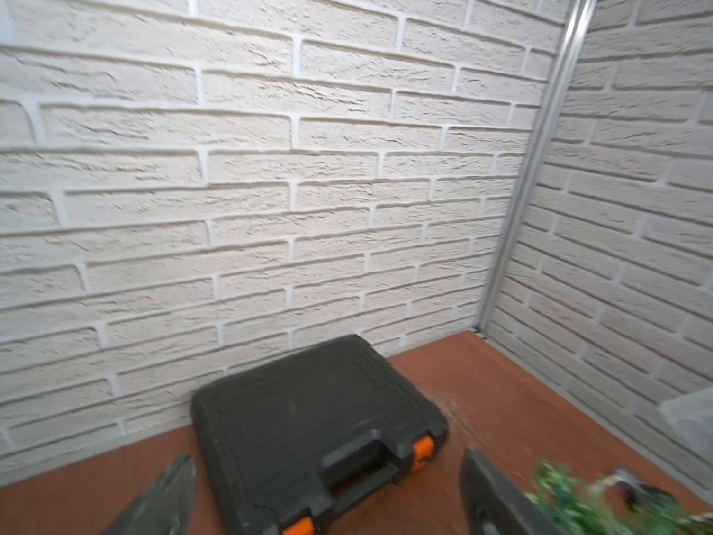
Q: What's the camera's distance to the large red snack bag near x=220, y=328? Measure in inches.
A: no large red snack bag visible
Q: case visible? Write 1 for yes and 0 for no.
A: 1
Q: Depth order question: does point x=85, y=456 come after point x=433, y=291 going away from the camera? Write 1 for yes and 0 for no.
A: 0
